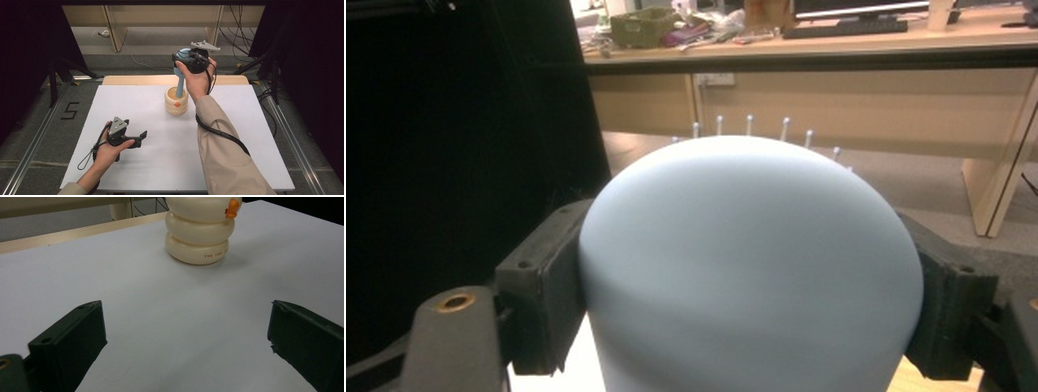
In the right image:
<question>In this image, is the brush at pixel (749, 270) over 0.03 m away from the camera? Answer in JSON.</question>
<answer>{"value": true}</answer>
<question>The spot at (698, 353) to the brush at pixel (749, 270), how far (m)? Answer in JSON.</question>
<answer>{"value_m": 0.020}</answer>
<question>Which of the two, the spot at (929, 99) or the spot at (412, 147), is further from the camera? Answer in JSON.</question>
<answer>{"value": "spot at (929, 99)"}</answer>
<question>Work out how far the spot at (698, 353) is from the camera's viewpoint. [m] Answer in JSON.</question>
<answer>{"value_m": 0.071}</answer>
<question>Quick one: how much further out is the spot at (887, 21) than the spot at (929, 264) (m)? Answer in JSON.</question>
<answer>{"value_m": 1.351}</answer>
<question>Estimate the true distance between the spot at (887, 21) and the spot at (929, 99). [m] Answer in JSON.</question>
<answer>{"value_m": 0.384}</answer>
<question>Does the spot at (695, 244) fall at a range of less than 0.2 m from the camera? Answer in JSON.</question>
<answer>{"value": true}</answer>
